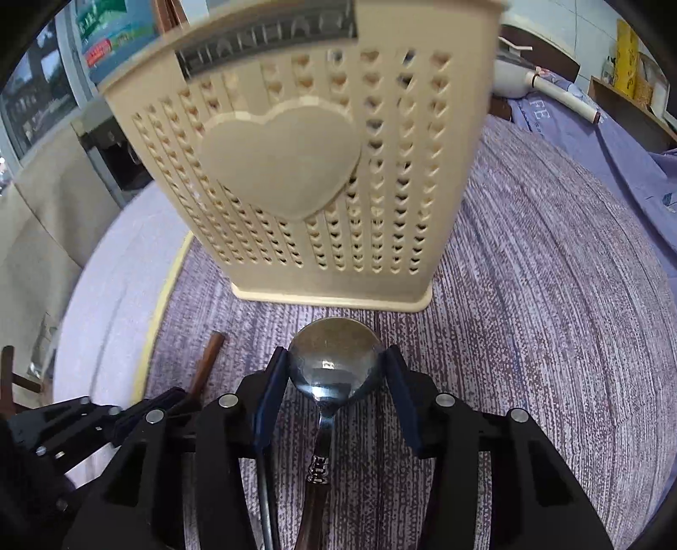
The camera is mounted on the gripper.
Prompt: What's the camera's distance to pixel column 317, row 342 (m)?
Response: 0.116

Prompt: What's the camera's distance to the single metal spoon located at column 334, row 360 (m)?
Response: 0.110

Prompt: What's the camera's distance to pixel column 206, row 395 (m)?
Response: 0.135

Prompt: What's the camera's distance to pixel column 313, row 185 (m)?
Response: 0.083

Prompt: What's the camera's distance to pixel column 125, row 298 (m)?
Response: 0.188

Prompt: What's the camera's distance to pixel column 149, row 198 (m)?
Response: 0.284

